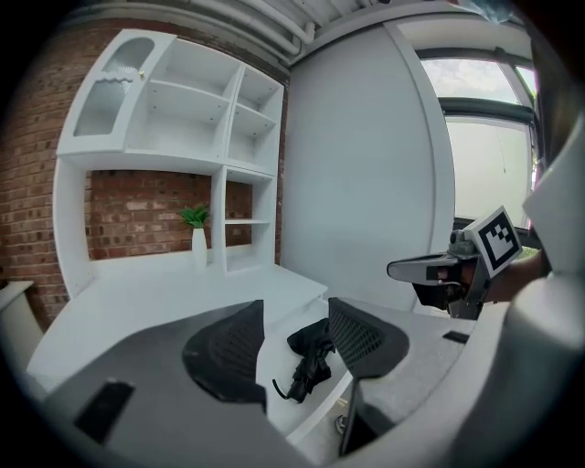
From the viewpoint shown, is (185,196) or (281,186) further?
(281,186)

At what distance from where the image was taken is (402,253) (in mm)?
618

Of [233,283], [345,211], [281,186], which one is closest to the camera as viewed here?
[233,283]

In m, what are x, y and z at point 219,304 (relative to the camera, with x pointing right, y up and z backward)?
(-0.245, -0.244, -0.400)

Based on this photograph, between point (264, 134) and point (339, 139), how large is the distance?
49.8 centimetres

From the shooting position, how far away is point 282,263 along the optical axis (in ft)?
4.112

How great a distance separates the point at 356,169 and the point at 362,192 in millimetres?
151

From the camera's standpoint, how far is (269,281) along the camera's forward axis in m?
0.593

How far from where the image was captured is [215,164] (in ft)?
1.713

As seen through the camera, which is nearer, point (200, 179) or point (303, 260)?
point (200, 179)

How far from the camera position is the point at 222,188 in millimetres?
552

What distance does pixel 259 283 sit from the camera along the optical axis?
22.43 inches

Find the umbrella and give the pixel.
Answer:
[309, 352]

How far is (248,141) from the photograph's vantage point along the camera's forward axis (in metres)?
0.826

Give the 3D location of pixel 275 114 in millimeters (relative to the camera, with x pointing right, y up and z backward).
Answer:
(-108, 729, -699)

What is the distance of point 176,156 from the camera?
39.4 centimetres

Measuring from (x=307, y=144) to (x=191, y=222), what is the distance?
971mm

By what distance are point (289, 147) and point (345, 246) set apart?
0.959m
